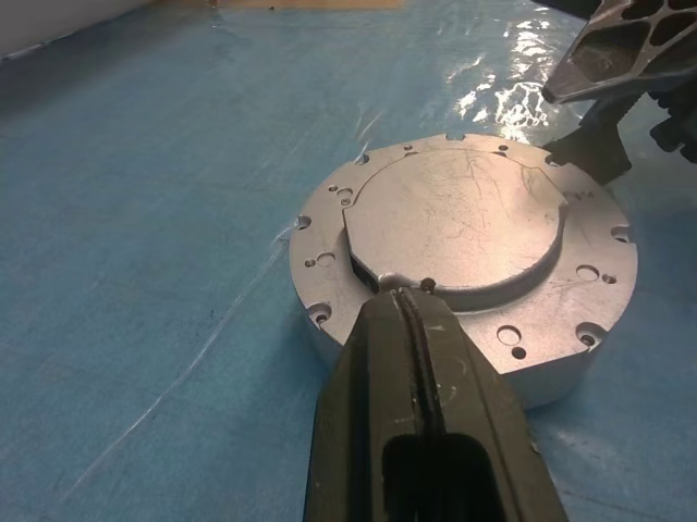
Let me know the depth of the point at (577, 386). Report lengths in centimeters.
12.6 cm
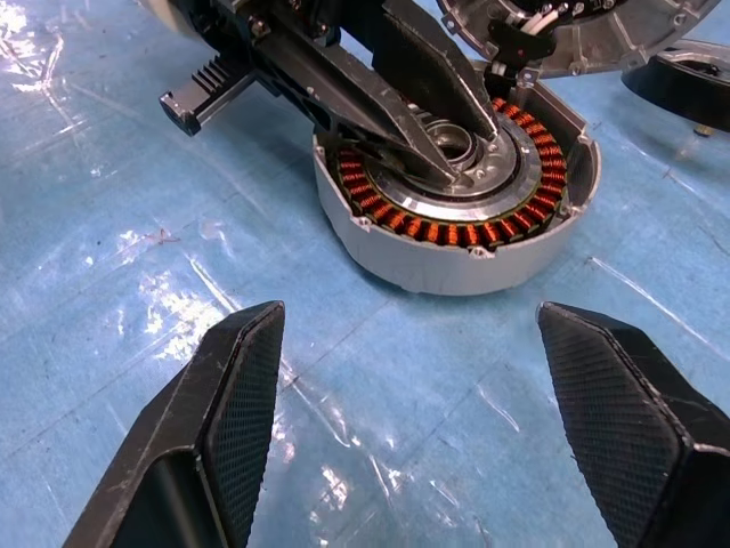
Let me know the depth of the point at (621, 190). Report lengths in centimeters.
18.1 cm
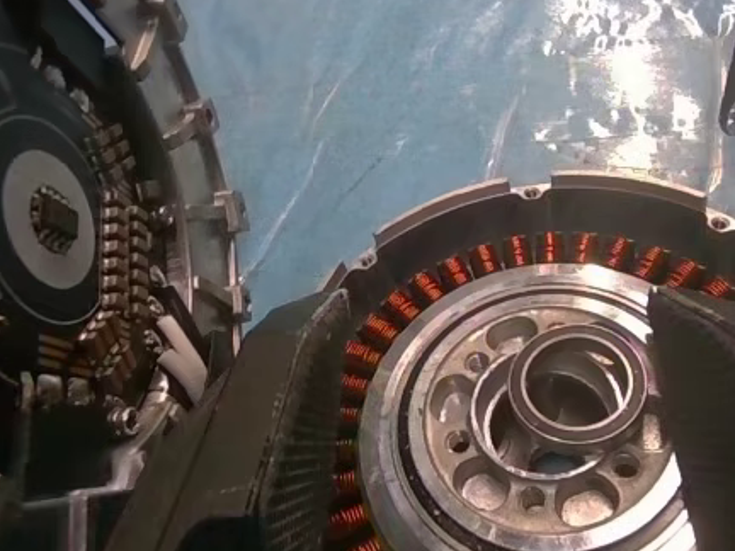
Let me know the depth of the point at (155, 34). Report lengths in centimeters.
11.9 cm
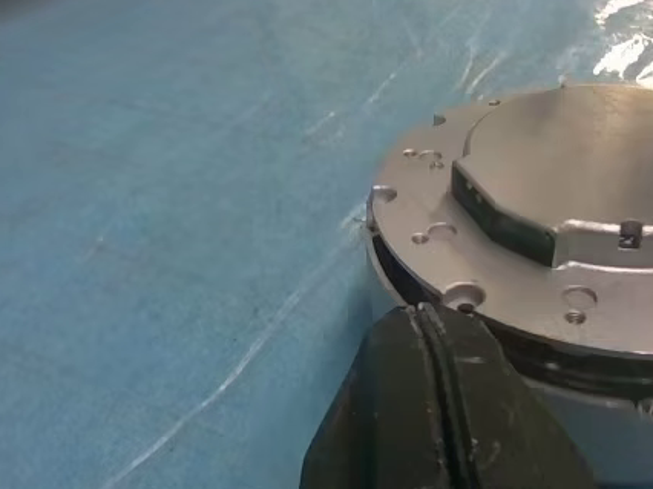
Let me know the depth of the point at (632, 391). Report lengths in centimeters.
9.3 cm
